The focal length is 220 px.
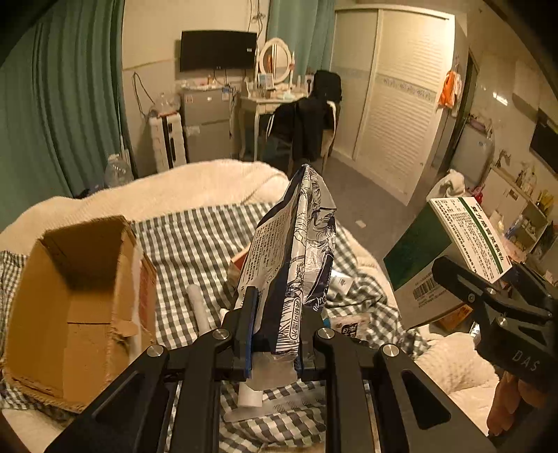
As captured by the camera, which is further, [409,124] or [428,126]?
[409,124]

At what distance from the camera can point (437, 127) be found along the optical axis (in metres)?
1.213

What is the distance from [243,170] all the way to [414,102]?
1828mm

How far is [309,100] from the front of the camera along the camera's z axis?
1.301m

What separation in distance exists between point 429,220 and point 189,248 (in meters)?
0.394

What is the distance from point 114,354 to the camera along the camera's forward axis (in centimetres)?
13.8

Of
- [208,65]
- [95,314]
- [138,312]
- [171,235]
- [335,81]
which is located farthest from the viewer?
[335,81]

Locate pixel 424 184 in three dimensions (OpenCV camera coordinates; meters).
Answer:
(1.434, -0.504, 1.575)

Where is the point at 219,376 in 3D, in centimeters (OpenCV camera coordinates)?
(-1.9, 5.0, 6.5)

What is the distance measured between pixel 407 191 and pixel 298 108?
1.317 meters

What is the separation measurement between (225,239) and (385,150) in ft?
6.795

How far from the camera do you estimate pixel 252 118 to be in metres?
1.752

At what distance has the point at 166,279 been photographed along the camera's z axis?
371mm

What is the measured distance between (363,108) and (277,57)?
1.049 m

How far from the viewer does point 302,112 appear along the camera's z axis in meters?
1.276

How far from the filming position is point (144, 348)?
20.7cm

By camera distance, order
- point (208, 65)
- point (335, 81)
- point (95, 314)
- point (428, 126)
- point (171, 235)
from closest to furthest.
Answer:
point (95, 314) → point (171, 235) → point (428, 126) → point (208, 65) → point (335, 81)

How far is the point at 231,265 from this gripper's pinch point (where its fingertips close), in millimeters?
178

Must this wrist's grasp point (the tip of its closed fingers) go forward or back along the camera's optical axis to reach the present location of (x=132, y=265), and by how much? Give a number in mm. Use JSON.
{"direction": "forward", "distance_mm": 110}

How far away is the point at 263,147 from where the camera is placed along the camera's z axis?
1.879m

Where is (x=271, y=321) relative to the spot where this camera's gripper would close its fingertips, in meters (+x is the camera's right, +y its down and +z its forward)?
(0.001, -0.003, -0.052)

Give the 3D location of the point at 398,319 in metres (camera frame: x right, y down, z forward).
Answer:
(0.222, 0.139, 0.305)

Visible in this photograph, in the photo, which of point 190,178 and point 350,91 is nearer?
point 190,178

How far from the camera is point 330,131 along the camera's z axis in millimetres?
1425

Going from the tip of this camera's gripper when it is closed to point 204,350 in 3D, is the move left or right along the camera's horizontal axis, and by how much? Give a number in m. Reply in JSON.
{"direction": "left", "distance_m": 0.024}

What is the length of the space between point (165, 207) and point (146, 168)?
5.995 feet

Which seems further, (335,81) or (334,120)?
(335,81)
